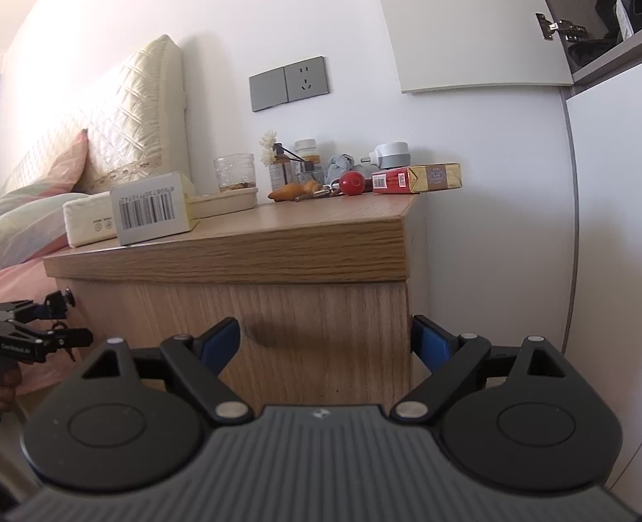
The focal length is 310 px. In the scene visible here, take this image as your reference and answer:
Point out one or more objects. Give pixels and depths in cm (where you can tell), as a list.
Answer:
- red-and-gold packet (416, 179): 22.3 cm
- red ball (351, 183): 34.0 cm
- glass (233, 172)

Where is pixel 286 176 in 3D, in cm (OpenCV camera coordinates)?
(-6.5, -15.5, 55.3)

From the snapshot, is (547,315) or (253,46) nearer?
(547,315)

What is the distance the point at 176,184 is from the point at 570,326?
0.705m

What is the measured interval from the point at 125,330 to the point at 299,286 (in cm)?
17.6

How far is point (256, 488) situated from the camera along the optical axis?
0.118ft

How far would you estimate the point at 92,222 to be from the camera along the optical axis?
0.947 feet

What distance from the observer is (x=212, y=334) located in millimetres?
109

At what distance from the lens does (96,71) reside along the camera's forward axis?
2.315 ft

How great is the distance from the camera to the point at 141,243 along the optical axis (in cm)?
16.7

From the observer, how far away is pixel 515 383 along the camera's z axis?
0.060 m

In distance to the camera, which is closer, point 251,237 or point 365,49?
point 251,237

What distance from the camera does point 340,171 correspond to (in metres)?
0.476

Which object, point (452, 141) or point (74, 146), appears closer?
point (452, 141)

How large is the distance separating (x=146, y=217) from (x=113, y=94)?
670 millimetres

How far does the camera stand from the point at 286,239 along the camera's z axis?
0.410ft

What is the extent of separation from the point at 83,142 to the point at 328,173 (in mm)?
675

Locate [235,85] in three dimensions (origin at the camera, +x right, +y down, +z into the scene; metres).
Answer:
(-0.191, -0.386, 0.581)
